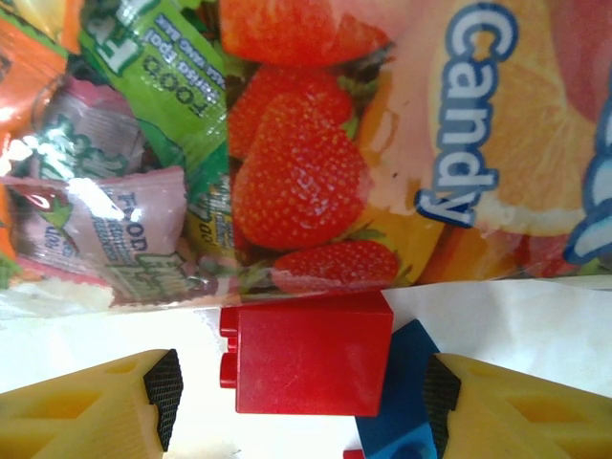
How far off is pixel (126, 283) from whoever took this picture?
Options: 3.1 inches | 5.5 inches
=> 3.1 inches
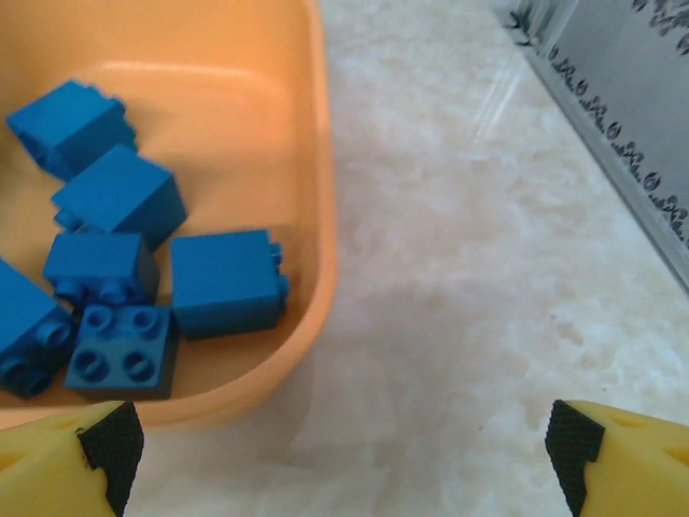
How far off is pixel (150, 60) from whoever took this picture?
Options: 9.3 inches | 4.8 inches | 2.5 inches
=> 9.3 inches
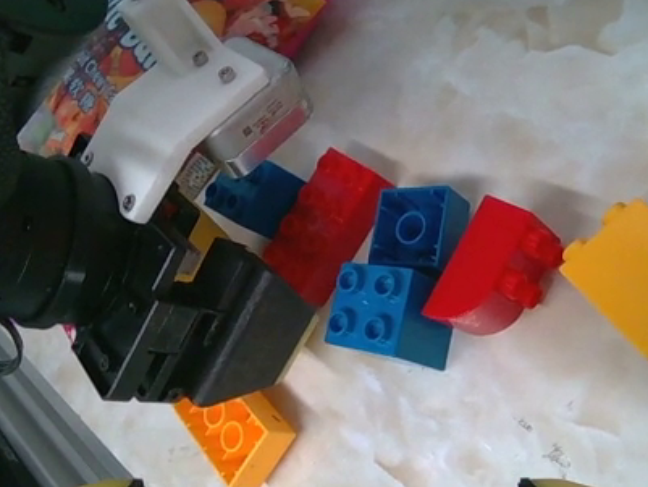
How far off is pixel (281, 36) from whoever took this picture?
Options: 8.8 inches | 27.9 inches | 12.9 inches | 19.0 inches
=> 12.9 inches
